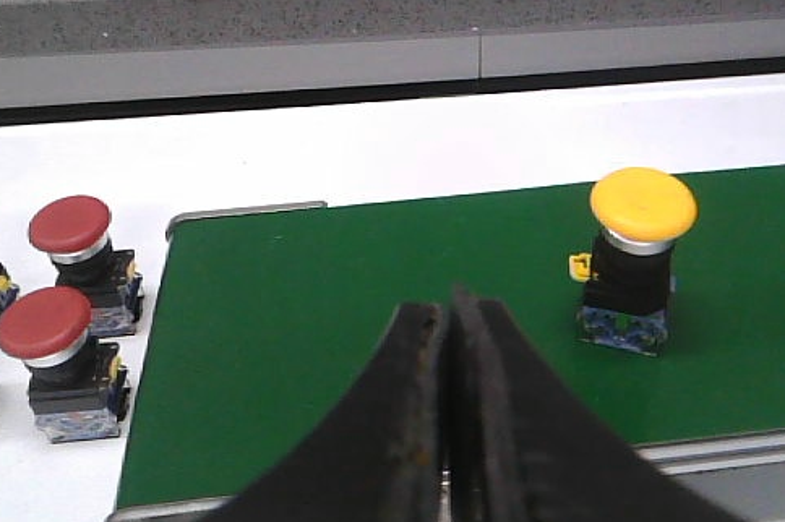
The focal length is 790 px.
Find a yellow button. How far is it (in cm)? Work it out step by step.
Location: (643, 205)
Endpoints: (591, 205), (696, 205)
Size in the image = 696 - 591 = 105 px
Physical size ≈ 4.0 cm
Distance = focal length * physical size / size in the image = 790 * 4.0 / 105 = 30.1 cm
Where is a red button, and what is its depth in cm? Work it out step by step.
Location: (73, 222)
Endpoints: (30, 225), (107, 225)
Size in the image = 107 - 30 = 77 px
Physical size ≈ 3.6 cm
Distance = focal length * physical size / size in the image = 790 * 3.6 / 77 = 36.9 cm
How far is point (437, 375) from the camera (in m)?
0.100
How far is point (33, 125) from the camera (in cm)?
57.4
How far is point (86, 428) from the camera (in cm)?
37.4
